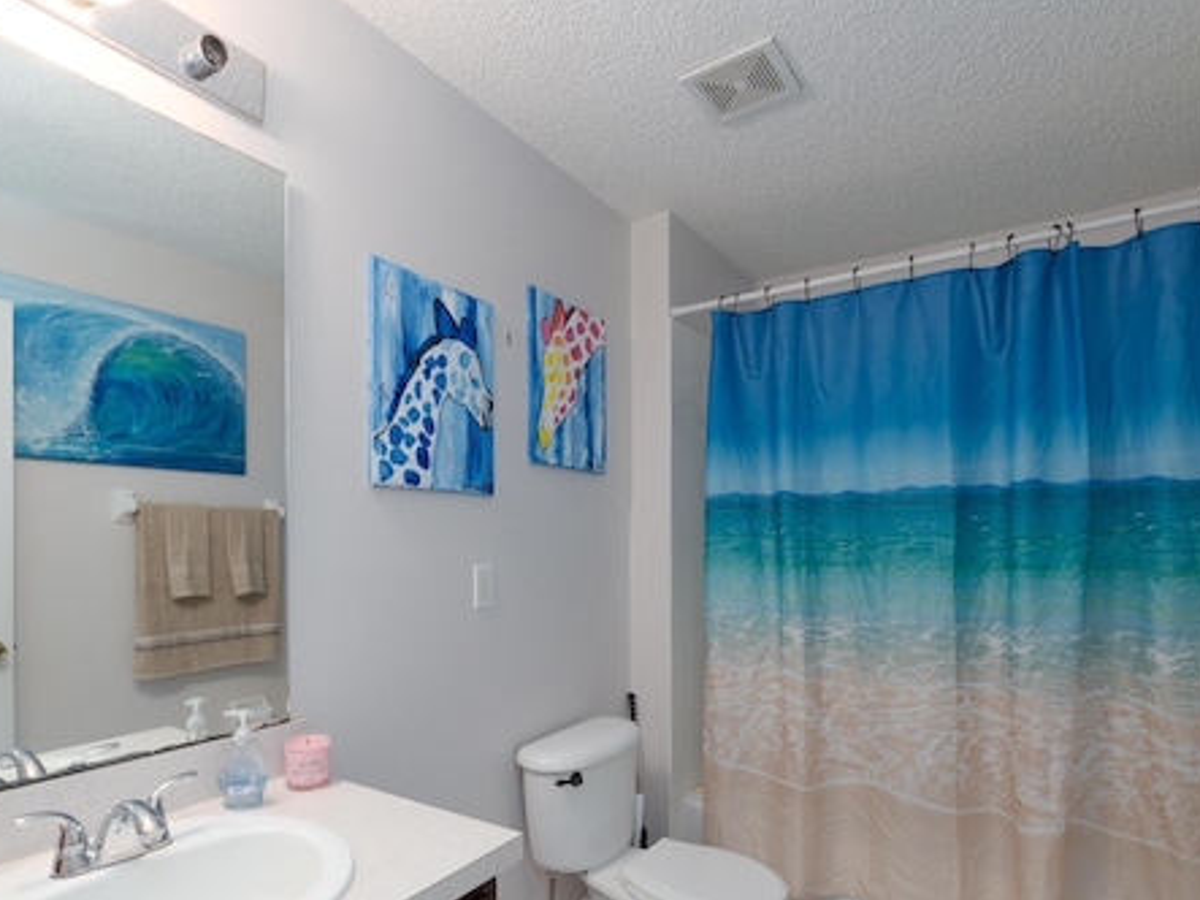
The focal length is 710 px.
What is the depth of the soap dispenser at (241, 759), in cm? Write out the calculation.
Opposite edges: (244, 708), (243, 810)
Real span ≈ 17.2 cm
Span in the image = √((244 - 243)² + (810 - 708)²) = 102 px
Depth = focal length × real span / span in the image = 710 × 17.2 / 102 = 119.7 cm
